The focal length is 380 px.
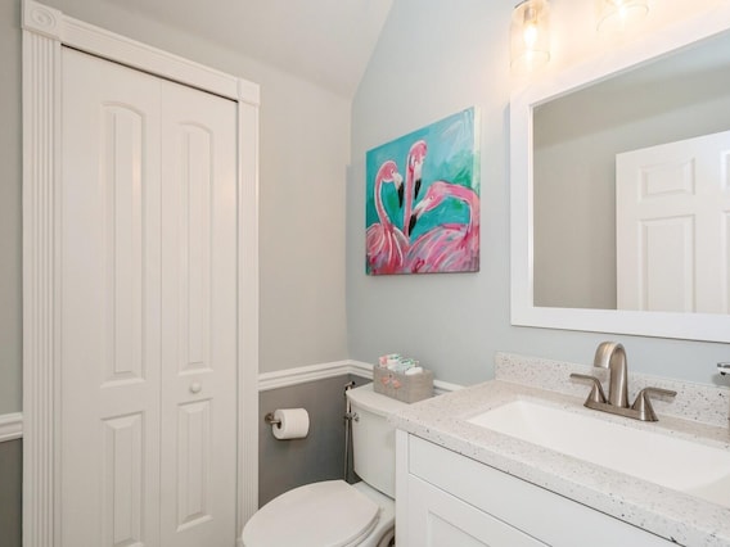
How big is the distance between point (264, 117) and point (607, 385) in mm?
1587

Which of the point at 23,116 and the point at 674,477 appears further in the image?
the point at 23,116

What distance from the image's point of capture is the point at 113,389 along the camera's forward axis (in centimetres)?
126

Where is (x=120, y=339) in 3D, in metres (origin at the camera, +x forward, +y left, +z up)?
(1.28, 0.83, -0.22)

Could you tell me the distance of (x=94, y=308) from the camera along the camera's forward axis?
1233 millimetres

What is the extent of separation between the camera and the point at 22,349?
1107mm

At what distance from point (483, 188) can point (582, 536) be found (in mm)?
1020

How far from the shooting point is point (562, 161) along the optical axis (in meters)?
1.20

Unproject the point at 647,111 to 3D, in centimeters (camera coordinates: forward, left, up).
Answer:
(103, -75, 43)

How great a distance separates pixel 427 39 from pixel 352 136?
22.0 inches

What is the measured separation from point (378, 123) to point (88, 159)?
1.16 metres

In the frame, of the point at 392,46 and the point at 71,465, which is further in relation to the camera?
the point at 392,46

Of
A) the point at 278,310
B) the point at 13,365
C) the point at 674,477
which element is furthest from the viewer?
the point at 278,310

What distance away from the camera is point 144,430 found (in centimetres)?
132

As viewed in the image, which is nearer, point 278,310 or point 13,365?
point 13,365

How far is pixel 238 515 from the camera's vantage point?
5.00 feet

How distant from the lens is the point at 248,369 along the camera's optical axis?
1.57 m

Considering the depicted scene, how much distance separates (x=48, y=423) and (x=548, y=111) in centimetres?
181

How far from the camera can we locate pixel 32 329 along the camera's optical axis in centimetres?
112

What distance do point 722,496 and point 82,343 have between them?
165 centimetres

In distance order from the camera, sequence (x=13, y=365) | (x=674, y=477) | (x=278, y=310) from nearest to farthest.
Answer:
(x=674, y=477)
(x=13, y=365)
(x=278, y=310)

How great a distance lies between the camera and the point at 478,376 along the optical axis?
53.5 inches

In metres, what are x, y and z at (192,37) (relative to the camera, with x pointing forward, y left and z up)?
(1.46, 0.66, 0.91)
